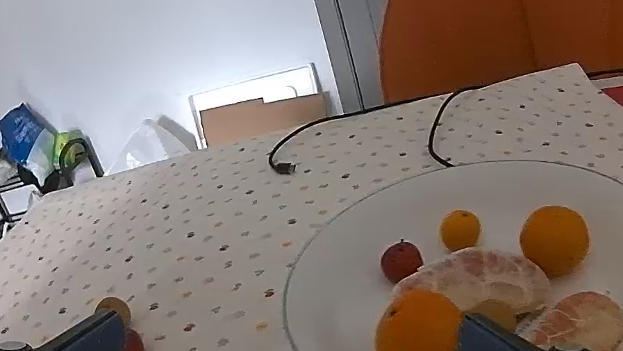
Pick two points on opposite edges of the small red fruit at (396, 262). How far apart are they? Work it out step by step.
Real size ≈ 2.4 cm
Opposite edges: (383, 272), (417, 249)
Apparent size = √((417 − 383)² + (272 − 249)²) = 41 px
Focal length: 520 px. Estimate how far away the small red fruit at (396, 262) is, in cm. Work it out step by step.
Distance = focal length × real size / apparent size = 520 × 2.4 / 41 = 30.4 cm
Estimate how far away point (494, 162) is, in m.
0.32
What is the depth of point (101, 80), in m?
1.88
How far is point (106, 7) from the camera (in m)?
1.75
